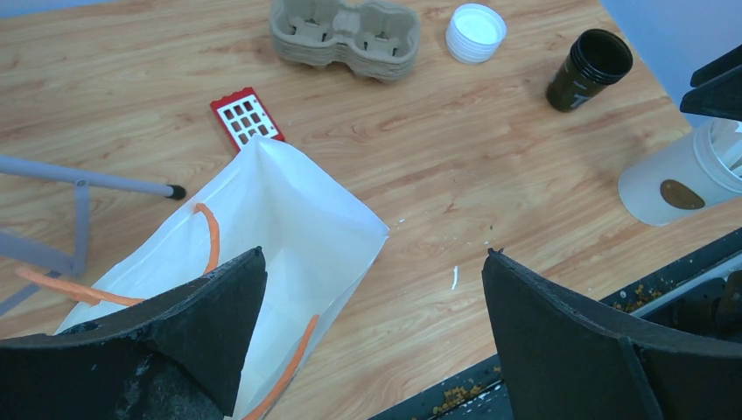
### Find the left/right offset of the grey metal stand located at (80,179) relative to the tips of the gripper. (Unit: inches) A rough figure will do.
About 11 in left, I think.

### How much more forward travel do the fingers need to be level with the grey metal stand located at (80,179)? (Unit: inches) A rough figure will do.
About 6 in, forward only.

